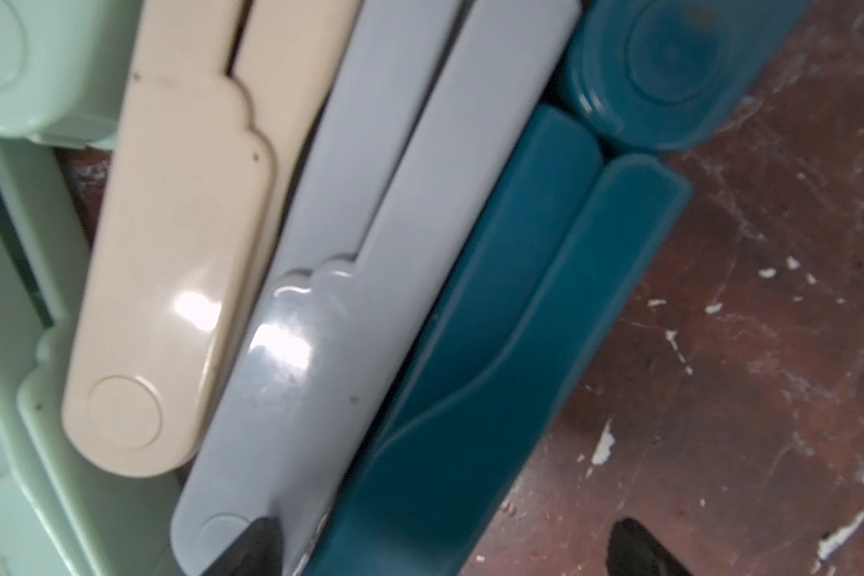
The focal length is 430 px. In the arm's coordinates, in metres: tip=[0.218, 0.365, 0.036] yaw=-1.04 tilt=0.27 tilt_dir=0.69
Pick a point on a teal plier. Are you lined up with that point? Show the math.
Teal plier: at (459, 372)
Spot straight below the gripper: (443, 536)
Error right in the picture ≈ 0.004 m
Error up in the picture ≈ 0.036 m
Picture right, in the arm's axes = (cos(yaw), sin(yaw)) = (cos(-1.04), sin(-1.04)) = (0.506, -0.862)
Picture up, in the arm's axes = (-sin(yaw), cos(yaw)) = (0.862, 0.506)
Move = error right · picture right + error up · picture up = 0.004 · (0.506, -0.862) + 0.036 · (0.862, 0.506) = (0.033, 0.015) m
Goal = tip + move = (0.218, 0.365) + (0.033, 0.015) = (0.251, 0.380) m
Length of the move = √(0.033² + 0.015²) = 0.036 m
Lined up (within 0.02 m)? 0.036 ≥ 0.02, so no
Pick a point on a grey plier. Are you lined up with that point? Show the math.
Grey plier: at (320, 305)
Spot straight below the gripper: (443, 536)
Error right in the picture ≈ -0.024 m
Error up in the picture ≈ 0.049 m
Picture right, in the arm's axes = (cos(yaw), sin(yaw)) = (cos(-1.04), sin(-1.04)) = (0.506, -0.862)
Picture up, in the arm's axes = (-sin(yaw), cos(yaw)) = (0.862, 0.506)
Move = error right · picture right + error up · picture up = -0.024 · (0.506, -0.862) + 0.049 · (0.862, 0.506) = (0.030, 0.045) m
Goal = tip + move = (0.218, 0.365) + (0.030, 0.045) = (0.248, 0.410) m
Length of the move = √(0.030² + 0.045²) = 0.054 m
Lined up (within 0.02 m)? 0.054 ≥ 0.02, so no
